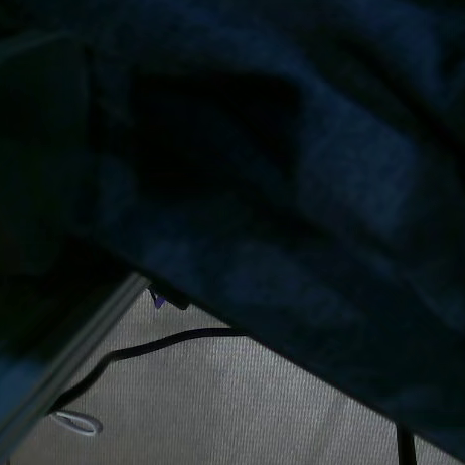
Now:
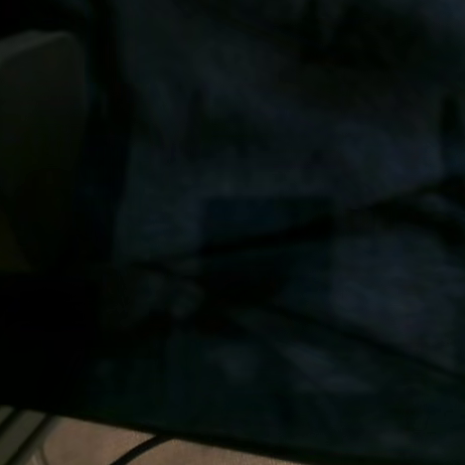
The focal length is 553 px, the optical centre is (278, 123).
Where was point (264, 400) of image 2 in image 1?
out of view
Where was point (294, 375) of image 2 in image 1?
out of view
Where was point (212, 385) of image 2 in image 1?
out of view
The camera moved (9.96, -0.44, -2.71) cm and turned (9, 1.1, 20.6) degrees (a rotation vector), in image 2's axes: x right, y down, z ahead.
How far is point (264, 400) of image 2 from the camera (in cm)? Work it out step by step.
Same point in image 1: out of view, so can't triangulate
Depth by eye: about 16.6 cm
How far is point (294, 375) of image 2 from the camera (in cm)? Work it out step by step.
Same point in image 1: out of view, so can't triangulate
Depth by eye: about 16.5 cm
